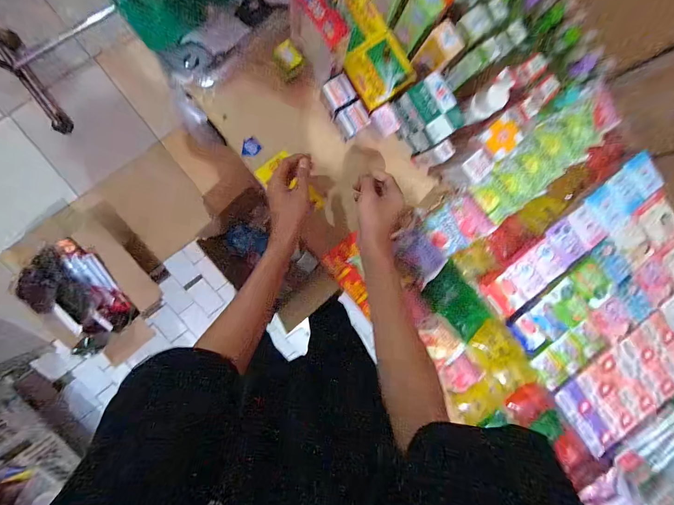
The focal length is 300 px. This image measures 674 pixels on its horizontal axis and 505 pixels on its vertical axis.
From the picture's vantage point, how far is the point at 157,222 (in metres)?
1.28

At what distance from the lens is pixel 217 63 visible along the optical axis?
0.50m

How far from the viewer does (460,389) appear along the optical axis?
0.59 metres

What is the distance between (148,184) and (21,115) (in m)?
0.53

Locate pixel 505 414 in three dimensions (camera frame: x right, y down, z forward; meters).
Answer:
(0.336, 0.325, 0.614)

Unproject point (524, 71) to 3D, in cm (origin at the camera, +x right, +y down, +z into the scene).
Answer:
(29.8, -28.8, 48.7)

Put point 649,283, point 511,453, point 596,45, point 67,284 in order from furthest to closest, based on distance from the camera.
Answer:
point 67,284, point 649,283, point 596,45, point 511,453

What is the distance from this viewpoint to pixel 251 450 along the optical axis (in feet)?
1.20

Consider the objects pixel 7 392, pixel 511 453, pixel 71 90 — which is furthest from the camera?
pixel 71 90

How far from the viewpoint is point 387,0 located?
0.47 meters

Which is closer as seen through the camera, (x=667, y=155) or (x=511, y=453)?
(x=511, y=453)

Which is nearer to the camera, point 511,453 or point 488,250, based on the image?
point 511,453

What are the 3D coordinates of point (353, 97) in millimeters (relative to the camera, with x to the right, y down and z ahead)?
(26, -252, 491)

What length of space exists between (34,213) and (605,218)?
81.16 inches

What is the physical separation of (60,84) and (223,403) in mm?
1516

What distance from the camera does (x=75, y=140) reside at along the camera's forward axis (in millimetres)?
1273

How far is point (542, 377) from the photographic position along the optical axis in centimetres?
61.6

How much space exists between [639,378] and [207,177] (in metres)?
1.47

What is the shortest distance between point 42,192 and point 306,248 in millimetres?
1566

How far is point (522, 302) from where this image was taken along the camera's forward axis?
576 millimetres

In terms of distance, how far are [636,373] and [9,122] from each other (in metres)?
2.15

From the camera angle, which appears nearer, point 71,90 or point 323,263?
point 323,263

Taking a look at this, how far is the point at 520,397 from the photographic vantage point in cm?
62.4
